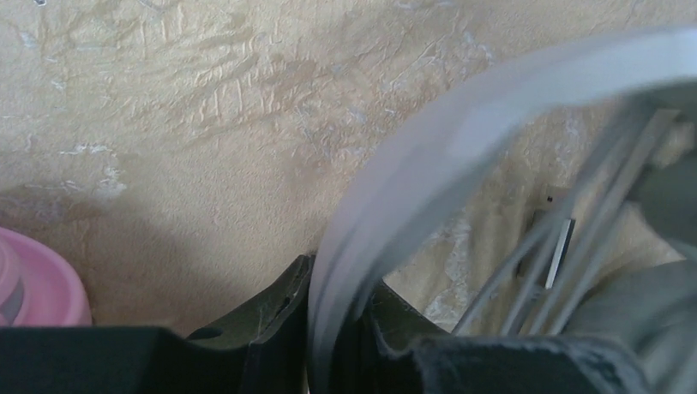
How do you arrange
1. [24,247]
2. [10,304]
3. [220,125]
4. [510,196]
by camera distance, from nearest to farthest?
1. [10,304]
2. [24,247]
3. [220,125]
4. [510,196]

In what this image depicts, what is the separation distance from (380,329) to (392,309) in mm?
13

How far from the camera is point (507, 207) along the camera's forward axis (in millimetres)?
169

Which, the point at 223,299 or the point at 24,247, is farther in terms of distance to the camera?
the point at 223,299

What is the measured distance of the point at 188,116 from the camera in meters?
0.138

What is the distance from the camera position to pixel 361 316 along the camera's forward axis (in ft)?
0.303

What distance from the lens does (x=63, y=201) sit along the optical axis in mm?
132

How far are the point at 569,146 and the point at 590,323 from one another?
0.289 ft

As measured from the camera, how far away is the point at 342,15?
144 mm

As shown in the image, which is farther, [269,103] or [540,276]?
[540,276]

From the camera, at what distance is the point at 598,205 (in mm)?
176

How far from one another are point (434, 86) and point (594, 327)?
141 millimetres

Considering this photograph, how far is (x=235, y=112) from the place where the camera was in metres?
0.141

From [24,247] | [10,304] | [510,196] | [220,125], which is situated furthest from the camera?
[510,196]

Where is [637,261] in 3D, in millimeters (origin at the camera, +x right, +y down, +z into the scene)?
(151, 34, 187)

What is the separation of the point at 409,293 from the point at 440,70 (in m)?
0.098

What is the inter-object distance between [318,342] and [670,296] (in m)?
0.175

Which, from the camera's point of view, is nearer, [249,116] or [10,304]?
[10,304]

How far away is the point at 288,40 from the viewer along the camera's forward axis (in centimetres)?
14.2

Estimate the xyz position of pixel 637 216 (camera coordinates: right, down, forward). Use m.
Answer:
(0.147, 0.010, 0.182)

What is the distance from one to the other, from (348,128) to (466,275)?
0.086 meters

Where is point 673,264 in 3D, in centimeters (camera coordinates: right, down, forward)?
(16.7, 3.4, 18.4)

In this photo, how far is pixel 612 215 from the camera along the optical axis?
7.01 inches
